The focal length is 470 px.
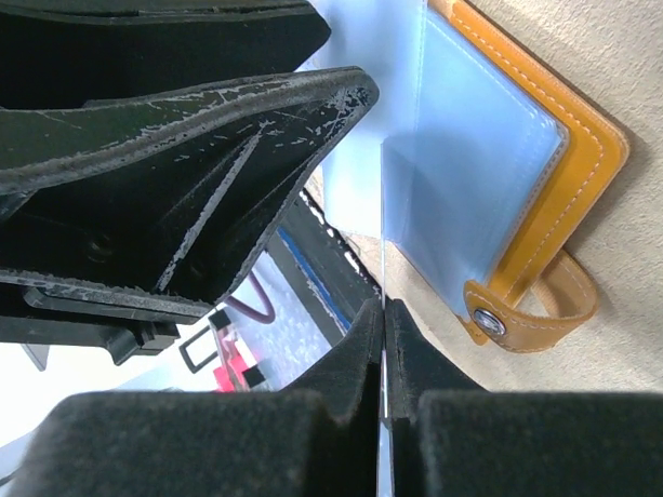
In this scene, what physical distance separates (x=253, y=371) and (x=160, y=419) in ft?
2.37

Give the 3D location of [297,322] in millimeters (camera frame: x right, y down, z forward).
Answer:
(-27, 62, 400)

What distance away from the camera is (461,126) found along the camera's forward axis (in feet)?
0.42

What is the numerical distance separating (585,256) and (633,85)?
47 mm

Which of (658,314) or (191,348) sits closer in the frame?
(658,314)

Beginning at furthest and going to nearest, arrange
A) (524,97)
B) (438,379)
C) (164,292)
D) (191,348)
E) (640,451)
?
(191,348), (164,292), (524,97), (438,379), (640,451)

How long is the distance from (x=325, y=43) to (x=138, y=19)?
0.174 feet

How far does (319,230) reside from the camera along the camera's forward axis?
0.28 meters

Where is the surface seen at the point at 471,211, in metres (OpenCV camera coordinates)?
(0.042, -0.011, 0.137)

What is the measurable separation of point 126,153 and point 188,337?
2.47 metres

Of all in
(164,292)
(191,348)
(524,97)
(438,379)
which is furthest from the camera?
(191,348)

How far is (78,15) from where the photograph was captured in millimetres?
118

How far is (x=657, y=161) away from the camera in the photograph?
93 millimetres

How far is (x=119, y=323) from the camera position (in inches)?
5.15

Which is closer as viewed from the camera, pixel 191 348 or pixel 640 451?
pixel 640 451

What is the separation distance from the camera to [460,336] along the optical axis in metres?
0.20

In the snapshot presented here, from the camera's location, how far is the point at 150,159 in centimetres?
11.1

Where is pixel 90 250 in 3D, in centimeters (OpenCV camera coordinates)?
(-5.5, 0.0, 11.5)

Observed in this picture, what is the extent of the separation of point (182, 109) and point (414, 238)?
3.76 inches

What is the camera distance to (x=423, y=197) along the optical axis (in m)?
0.16

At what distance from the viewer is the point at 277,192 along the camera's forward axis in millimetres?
139

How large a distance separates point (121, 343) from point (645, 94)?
141mm

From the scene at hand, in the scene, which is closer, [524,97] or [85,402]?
[85,402]
